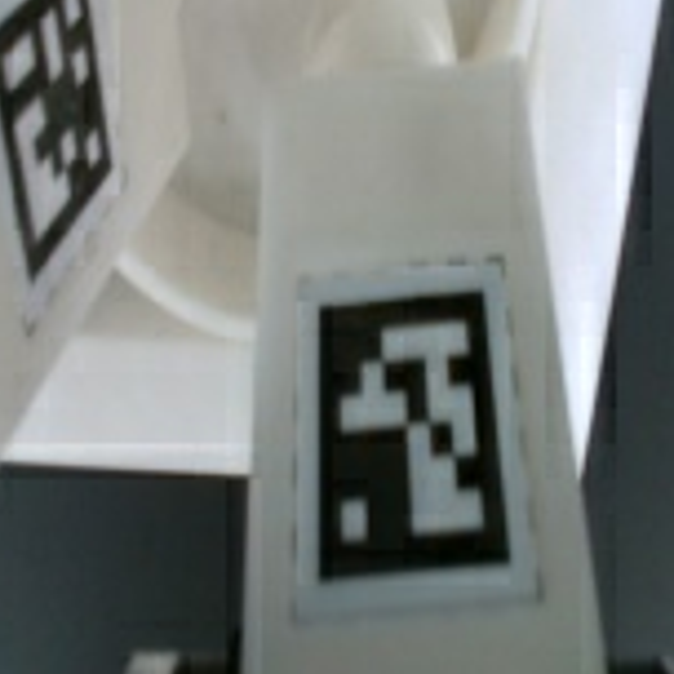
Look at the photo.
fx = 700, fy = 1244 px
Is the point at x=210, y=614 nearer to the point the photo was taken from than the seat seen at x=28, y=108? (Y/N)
N.
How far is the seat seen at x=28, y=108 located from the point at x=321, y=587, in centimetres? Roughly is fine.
Roughly 6 centimetres.
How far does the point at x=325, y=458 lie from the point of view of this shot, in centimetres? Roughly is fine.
Roughly 8 centimetres.
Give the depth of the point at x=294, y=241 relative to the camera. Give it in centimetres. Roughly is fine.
Roughly 9 centimetres.
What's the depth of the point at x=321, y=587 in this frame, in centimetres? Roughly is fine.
Roughly 7 centimetres.
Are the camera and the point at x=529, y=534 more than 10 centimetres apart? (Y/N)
N.
